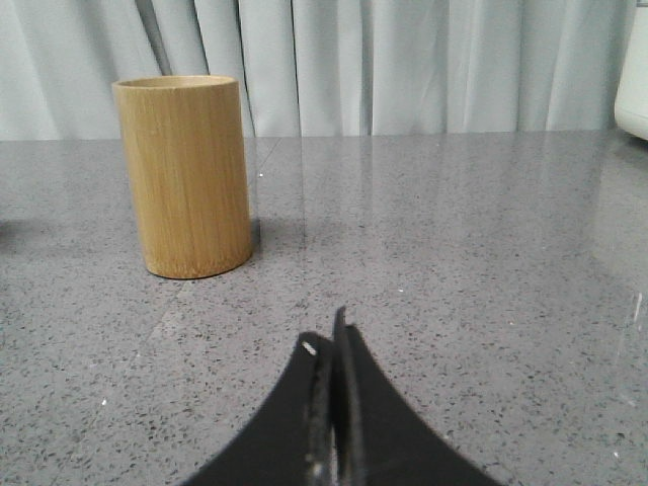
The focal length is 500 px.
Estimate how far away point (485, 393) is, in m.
0.236
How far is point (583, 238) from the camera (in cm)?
39.1
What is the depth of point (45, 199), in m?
0.524
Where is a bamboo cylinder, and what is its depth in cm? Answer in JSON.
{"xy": [180, 120], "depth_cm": 30.9}
